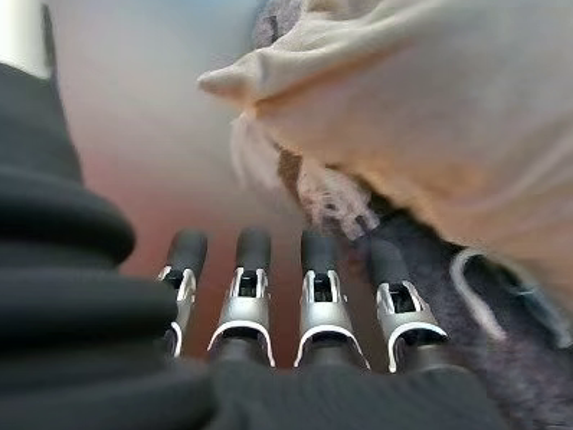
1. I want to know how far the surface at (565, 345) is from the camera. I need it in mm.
281mm or so.
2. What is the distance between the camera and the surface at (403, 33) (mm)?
Close to 210mm.
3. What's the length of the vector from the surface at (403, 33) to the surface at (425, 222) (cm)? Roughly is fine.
Straight line: 13cm.
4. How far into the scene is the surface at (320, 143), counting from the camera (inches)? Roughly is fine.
The camera is 11in from the surface at (320, 143).
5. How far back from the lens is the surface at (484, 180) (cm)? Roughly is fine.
24cm from the camera.
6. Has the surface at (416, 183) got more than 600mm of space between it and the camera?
No.
